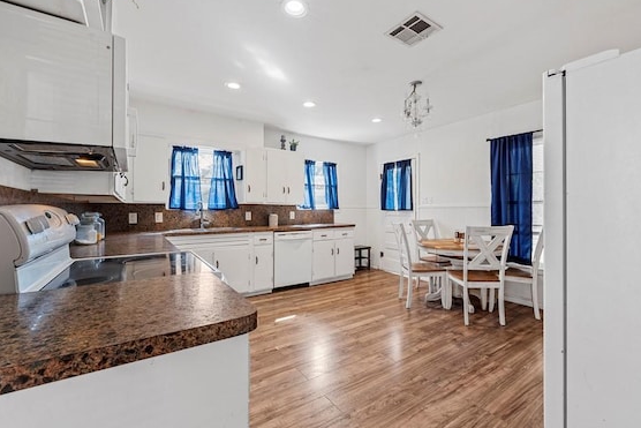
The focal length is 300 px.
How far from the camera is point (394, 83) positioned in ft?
9.87

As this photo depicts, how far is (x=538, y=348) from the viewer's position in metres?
2.39

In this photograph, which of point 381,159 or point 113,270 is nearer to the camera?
point 113,270

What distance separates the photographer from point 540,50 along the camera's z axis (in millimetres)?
2339

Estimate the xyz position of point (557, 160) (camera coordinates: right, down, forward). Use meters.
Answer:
(1.00, -0.22, 1.23)

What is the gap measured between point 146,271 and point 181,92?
273 cm

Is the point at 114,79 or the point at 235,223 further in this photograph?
the point at 235,223

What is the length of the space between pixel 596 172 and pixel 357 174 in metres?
4.91

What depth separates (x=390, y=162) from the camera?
5.44 meters

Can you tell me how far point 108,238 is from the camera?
9.11ft

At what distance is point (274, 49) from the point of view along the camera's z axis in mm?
2399

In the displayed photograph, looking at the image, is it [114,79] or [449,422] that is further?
[449,422]

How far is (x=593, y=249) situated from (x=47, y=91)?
1.96 metres

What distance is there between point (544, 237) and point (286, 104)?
122 inches

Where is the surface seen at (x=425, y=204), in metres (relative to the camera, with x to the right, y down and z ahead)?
(1.71, -0.15, 4.77)

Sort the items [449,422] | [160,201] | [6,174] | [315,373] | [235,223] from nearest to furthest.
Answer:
[6,174], [449,422], [315,373], [160,201], [235,223]

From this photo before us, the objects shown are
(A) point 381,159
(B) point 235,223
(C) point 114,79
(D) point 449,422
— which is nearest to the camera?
(C) point 114,79

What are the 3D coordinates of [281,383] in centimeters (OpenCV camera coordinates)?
(-25, 111, 198)

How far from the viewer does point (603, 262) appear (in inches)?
43.5

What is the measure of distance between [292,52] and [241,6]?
60 cm

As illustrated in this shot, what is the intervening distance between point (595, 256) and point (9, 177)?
7.76 feet

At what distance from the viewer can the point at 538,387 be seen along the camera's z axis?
1.88 metres

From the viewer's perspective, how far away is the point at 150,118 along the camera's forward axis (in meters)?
3.71
